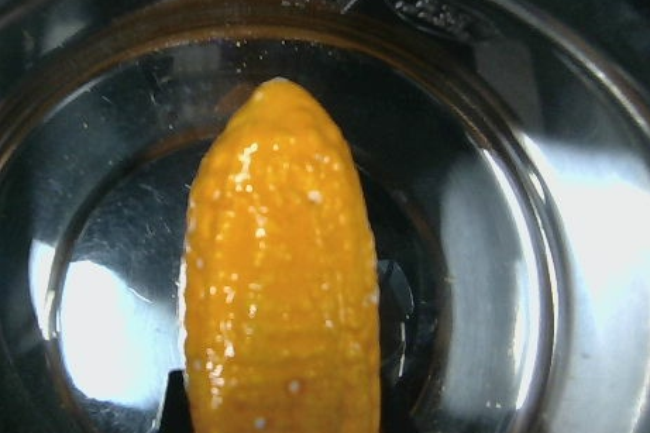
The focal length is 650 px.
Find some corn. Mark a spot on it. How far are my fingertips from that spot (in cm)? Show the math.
Where the fingertips would meet: pixel (276, 412), depth ≈ 16.0 cm
Corn: pixel (282, 351), depth ≈ 12.9 cm
Forward = object depth − fingertip depth = 12.9 − 16.0 = -3.1 cm
Right of the fingertips ≈ -0.1 cm
Down from the fingertips ≈ -2.4 cm
Total distance = √(forward² + right² + down²) = √((-3.1)² + (-0.1)² + (-2.4)²) = 3.9 cm
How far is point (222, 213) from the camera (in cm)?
13.8
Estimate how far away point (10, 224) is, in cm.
19.8
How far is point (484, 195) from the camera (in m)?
0.202
